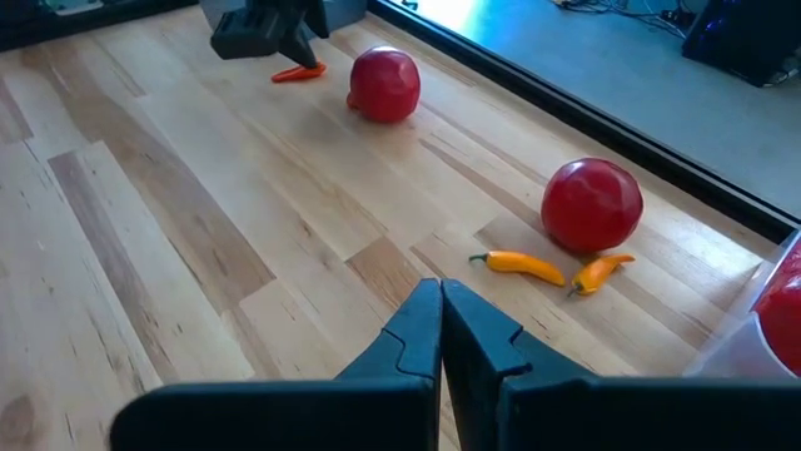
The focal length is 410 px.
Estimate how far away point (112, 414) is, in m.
0.22
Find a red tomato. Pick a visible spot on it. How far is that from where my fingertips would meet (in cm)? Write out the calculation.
Where the fingertips would meet: at (446, 297), depth ≈ 10.9 cm
Red tomato: at (593, 198), depth ≈ 27.6 cm
Ahead = object depth − fingertip depth = 27.6 − 10.9 = 16.7 cm
Right of the fingertips ≈ 11.7 cm
Down from the fingertips ≈ -3.8 cm
Straight-line distance = √(ahead² + right² + down²) = √(16.7² + 11.7² + (-3.8)²) = 20.7 cm
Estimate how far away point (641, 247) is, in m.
0.32
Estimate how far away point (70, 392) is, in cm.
22.8
